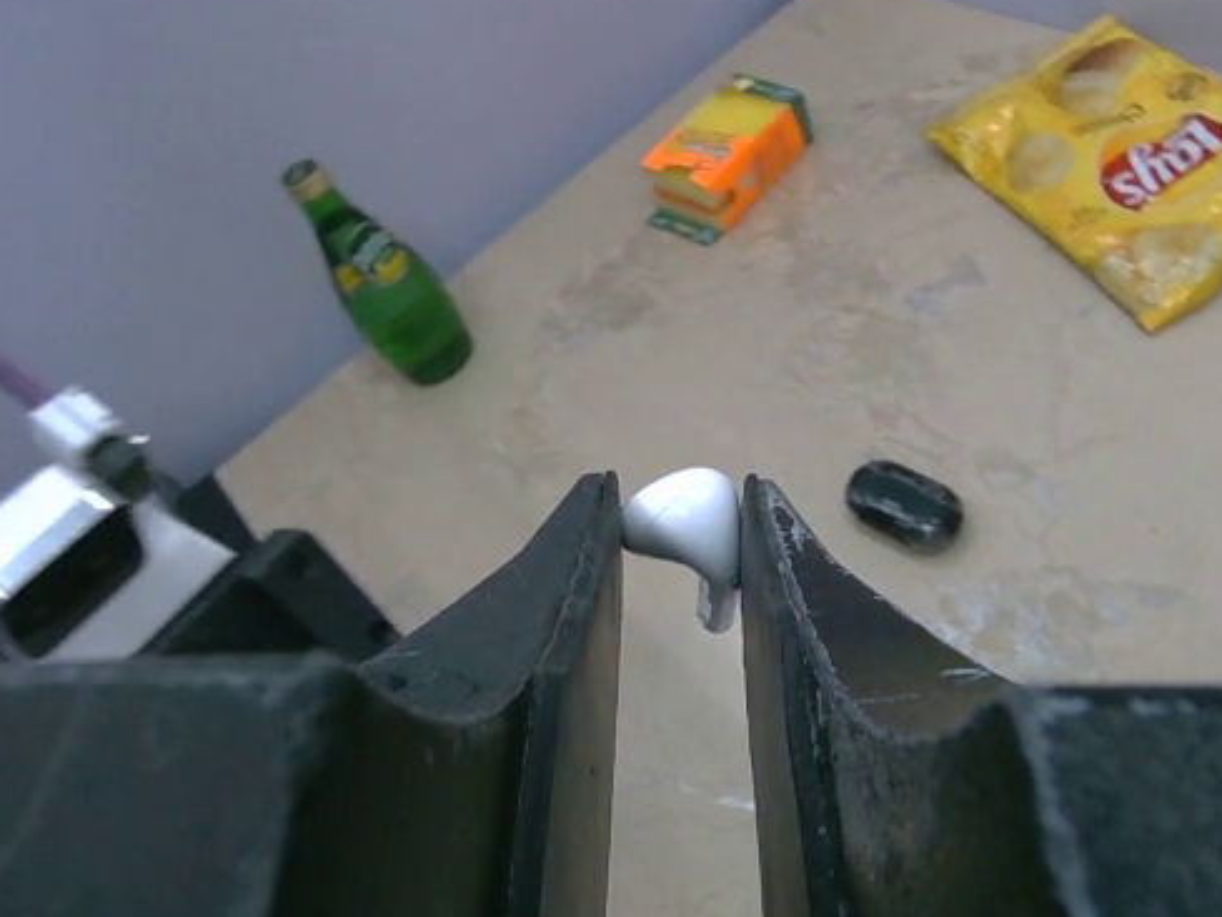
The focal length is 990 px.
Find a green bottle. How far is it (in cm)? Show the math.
Pixel: (404, 311)
Endpoints: (309, 160), (444, 377)
Span in the image = sqrt((444 - 309)**2 + (377 - 160)**2) = 256 px
Real span ~ 18.4 cm
Depth = focal length * real span / span in the image = 990 * 18.4 / 256 = 71.2 cm
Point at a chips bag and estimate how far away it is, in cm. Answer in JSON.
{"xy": [1165, 181], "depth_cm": 61.1}
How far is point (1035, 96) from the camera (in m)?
0.697
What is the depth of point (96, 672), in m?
0.034
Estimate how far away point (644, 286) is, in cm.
73.4
